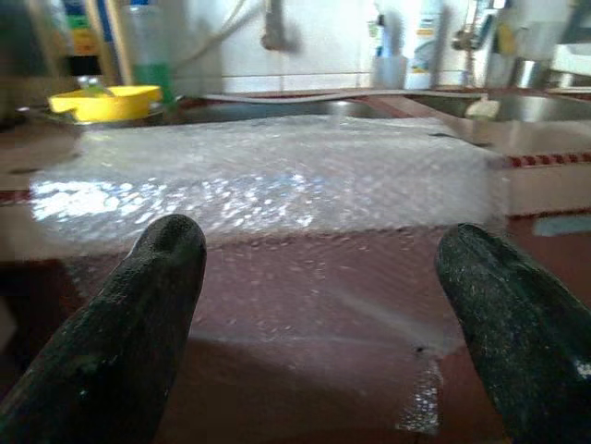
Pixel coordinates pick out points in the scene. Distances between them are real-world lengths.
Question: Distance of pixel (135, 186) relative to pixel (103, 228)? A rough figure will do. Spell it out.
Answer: five centimetres

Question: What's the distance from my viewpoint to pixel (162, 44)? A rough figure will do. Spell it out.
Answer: sixty-seven centimetres

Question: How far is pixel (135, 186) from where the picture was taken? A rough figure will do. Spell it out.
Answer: thirty-six centimetres

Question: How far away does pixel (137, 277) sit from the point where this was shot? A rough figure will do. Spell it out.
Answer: seven centimetres

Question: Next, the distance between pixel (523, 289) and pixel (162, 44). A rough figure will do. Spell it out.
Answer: seventy-four centimetres

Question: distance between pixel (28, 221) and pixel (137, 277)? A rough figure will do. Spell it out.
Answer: thirty-eight centimetres

